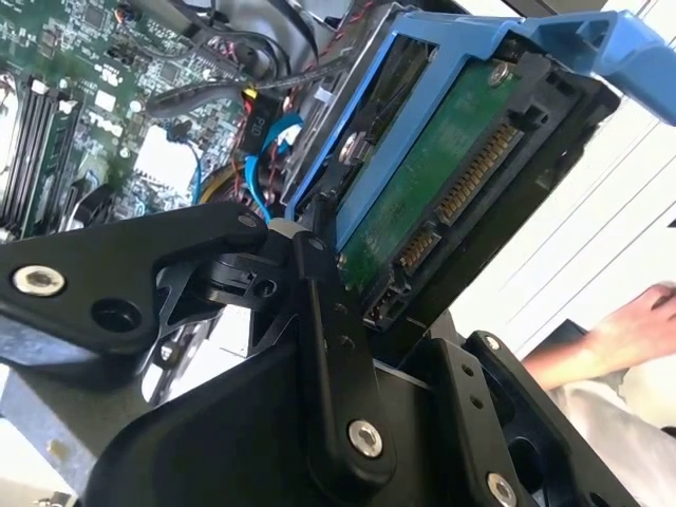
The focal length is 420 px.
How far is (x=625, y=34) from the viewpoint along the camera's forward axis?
73 millimetres

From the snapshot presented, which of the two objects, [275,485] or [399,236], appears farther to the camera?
[399,236]

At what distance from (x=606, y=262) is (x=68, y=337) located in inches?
19.57

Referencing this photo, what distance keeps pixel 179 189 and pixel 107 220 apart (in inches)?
3.10

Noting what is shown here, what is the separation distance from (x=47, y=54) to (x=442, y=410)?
0.375m

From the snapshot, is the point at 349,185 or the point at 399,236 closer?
the point at 399,236

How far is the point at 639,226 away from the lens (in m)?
0.416

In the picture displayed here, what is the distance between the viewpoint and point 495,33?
0.099 metres

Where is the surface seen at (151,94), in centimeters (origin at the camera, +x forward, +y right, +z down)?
(32.7, -14.6, -12.4)

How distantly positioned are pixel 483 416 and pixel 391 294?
1.50 inches

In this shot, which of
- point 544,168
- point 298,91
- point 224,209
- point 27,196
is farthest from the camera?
point 27,196

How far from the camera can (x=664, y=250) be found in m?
0.550

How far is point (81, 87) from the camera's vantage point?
324mm

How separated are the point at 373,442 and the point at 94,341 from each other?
0.149 feet

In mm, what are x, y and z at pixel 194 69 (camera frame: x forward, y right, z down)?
(318, -108, -140)

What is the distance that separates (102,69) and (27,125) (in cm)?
7.6

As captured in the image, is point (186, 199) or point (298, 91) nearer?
point (298, 91)

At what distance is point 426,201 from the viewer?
0.106 metres

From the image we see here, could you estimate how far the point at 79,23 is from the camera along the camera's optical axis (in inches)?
11.94

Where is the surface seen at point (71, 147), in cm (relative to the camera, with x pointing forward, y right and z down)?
(34.6, -22.2, -8.7)

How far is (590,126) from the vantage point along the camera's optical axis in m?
0.083

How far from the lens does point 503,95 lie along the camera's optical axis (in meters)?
0.092

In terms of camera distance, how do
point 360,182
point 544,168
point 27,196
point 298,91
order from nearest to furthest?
1. point 544,168
2. point 360,182
3. point 298,91
4. point 27,196
